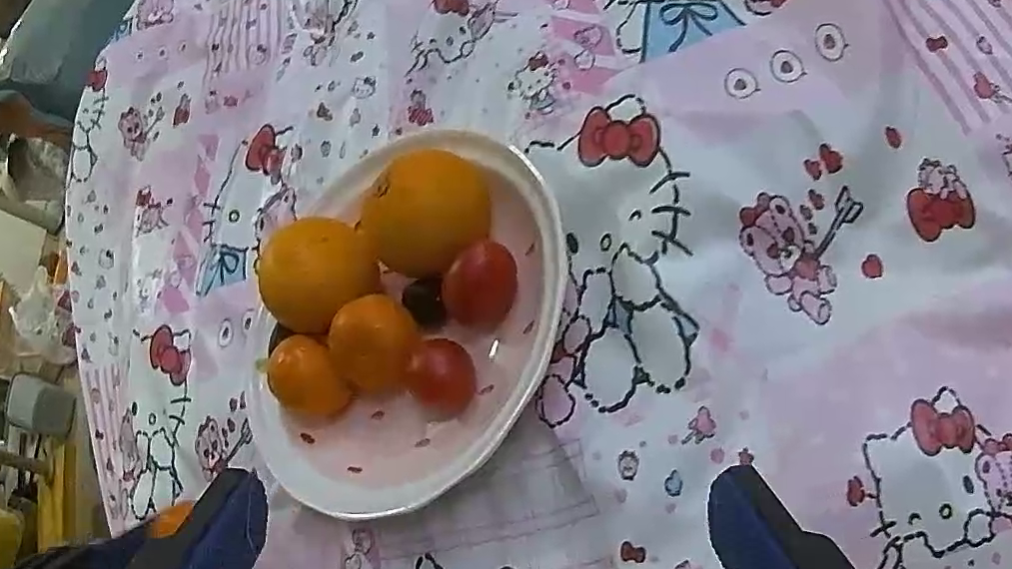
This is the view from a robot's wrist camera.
* **the cherry tomato at (481, 281) physical width:** 3.1 centimetres
